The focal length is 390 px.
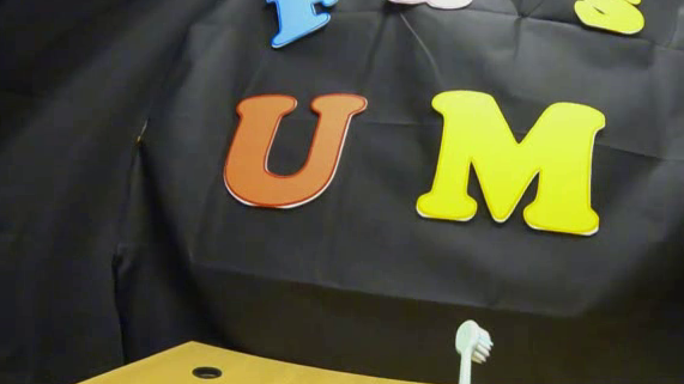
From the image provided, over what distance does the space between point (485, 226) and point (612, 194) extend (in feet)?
0.856

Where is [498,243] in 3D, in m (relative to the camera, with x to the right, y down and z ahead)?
(0.276, 0.100, 0.630)

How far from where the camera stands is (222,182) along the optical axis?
0.834 m

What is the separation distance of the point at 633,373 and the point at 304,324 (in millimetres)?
654

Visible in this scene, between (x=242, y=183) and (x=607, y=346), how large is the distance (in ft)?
2.711

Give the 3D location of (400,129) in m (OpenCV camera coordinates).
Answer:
(0.112, -0.145, 0.770)

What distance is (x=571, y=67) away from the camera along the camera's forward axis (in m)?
0.693

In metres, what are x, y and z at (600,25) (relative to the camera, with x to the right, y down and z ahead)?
(0.551, -0.509, 0.701)

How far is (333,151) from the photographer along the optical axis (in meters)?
0.794

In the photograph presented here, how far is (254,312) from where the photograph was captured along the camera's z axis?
73.3 centimetres

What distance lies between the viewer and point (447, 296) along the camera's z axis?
62.8 centimetres

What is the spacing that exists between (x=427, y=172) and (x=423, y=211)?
3.43 inches

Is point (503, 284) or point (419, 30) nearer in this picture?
point (503, 284)

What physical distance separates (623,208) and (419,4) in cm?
72.9

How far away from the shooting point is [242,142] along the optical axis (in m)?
0.856

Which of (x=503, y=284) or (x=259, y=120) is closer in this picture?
(x=503, y=284)

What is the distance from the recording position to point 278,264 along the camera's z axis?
2.423 feet

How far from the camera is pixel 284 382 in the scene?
537 millimetres

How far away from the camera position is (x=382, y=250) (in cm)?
69.1

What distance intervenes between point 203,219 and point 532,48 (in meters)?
0.822

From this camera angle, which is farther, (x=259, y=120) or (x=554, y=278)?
(x=259, y=120)
